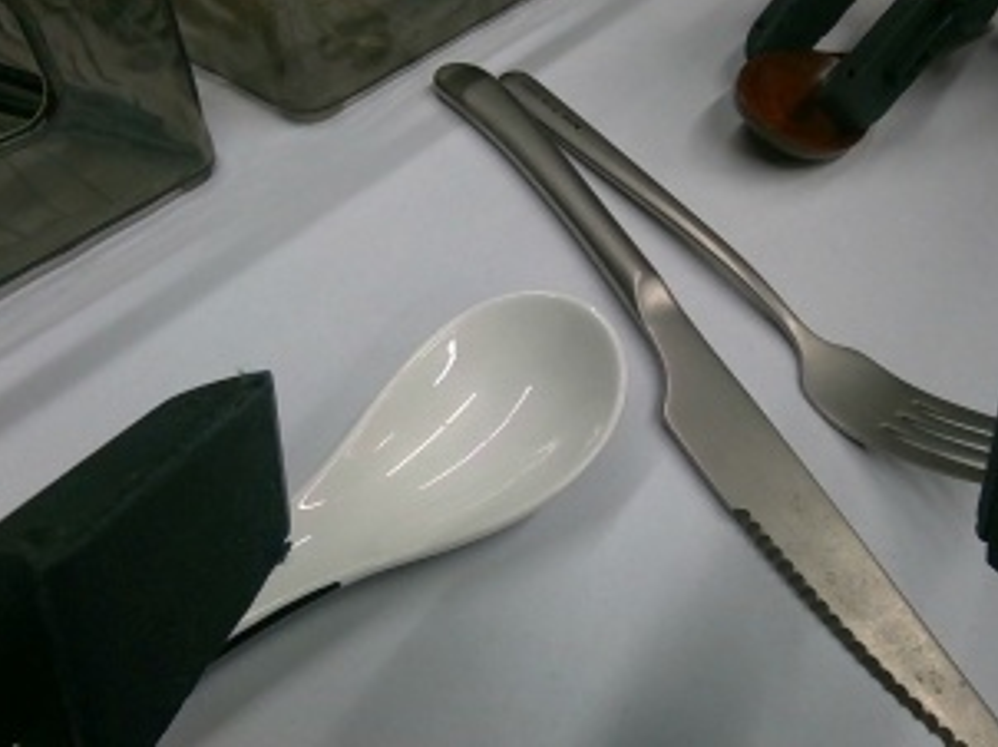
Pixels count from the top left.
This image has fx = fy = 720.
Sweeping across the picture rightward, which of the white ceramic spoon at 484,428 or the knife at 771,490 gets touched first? the white ceramic spoon
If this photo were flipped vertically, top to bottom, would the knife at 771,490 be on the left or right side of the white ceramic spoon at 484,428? right
